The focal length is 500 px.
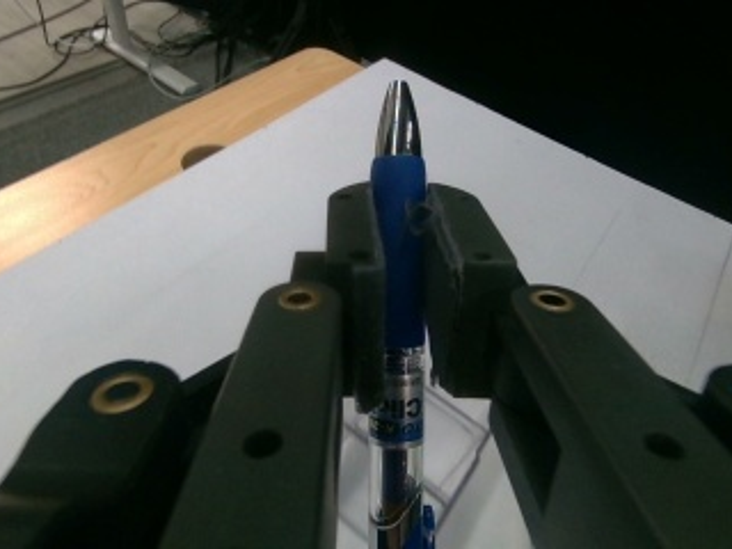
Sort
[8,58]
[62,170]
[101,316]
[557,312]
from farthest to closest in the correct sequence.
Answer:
[8,58], [62,170], [101,316], [557,312]

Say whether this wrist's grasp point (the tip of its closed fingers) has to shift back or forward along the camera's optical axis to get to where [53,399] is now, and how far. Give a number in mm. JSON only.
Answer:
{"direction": "forward", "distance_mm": 161}

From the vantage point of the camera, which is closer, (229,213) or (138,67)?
(229,213)

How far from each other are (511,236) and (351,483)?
0.768ft

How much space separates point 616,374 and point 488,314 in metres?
0.025

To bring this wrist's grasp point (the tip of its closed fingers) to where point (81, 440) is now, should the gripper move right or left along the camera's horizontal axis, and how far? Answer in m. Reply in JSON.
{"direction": "left", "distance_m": 0.036}

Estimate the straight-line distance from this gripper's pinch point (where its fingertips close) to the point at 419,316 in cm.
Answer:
1.6

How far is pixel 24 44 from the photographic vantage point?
1.676 metres

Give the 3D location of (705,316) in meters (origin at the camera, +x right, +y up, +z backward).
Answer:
(0.255, -0.032, -0.370)

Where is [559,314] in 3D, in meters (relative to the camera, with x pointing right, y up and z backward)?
(0.029, -0.006, -0.075)

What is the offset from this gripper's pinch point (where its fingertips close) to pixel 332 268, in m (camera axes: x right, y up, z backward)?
(-0.010, -0.004, 0.022)

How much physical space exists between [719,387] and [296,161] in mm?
396

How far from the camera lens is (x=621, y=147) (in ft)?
2.948

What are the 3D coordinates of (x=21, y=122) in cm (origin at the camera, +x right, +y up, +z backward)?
(-99.3, 43.9, -141.6)

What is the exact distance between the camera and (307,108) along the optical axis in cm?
48.5

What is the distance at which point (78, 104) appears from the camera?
1.506m

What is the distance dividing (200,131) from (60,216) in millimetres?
151

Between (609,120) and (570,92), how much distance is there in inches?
3.36

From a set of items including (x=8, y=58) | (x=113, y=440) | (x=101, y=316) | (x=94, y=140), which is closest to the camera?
(x=113, y=440)

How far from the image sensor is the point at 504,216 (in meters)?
0.416

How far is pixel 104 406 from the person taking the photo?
61 mm

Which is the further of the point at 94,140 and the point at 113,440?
the point at 94,140

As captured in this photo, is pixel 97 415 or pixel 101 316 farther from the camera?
pixel 101 316

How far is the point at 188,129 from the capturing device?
0.473 metres

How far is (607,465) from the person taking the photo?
51 mm

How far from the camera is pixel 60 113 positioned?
146.7 cm

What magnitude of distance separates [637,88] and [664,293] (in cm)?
60.7
